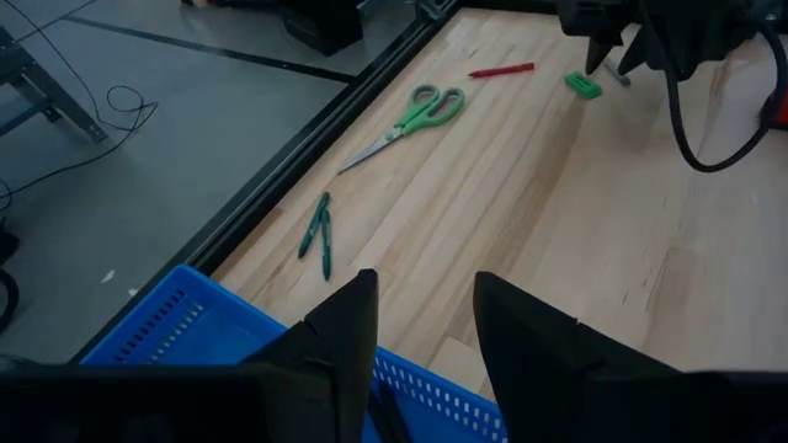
Q: In this wrist-cam shot, is the scissors seen at (434, 105) on the left or the right side of the fingers?
A: Right, no doubt.
Q: In the direction the fingers point, how far is the scissors seen at (434, 105) ahead of the jaws (centimetres)?
A: It's 43.9 cm.
